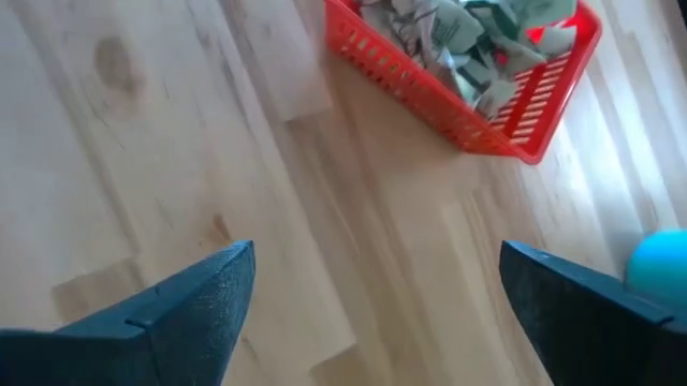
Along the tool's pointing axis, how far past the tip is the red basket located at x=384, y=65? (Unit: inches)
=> 4.4in
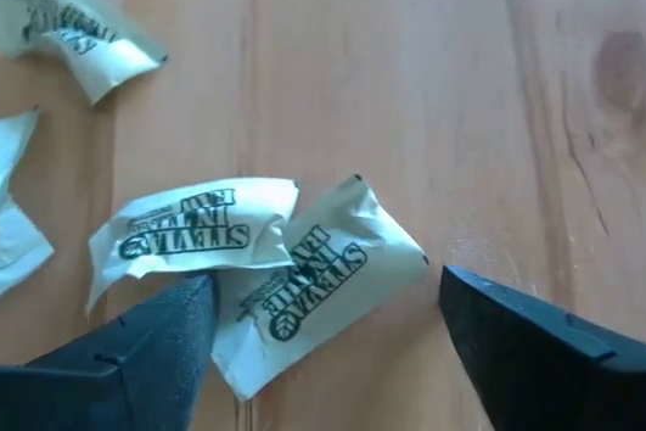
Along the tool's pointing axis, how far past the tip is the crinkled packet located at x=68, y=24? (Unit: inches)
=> 1.0in
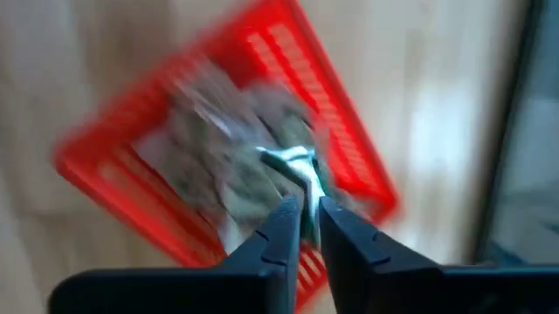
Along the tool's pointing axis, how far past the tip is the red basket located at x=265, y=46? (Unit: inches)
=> 3.4in
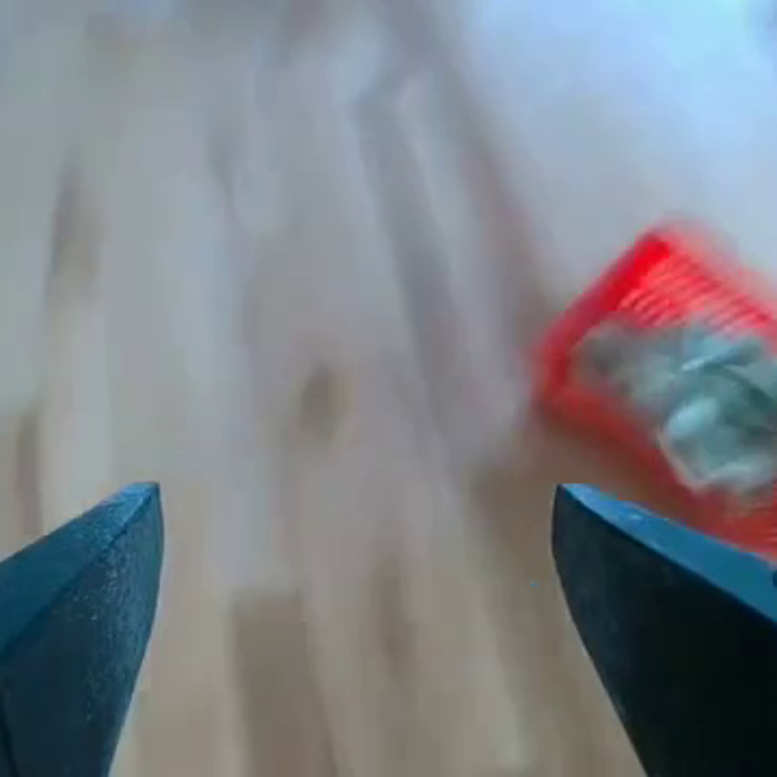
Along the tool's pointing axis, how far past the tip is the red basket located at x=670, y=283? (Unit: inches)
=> 10.1in
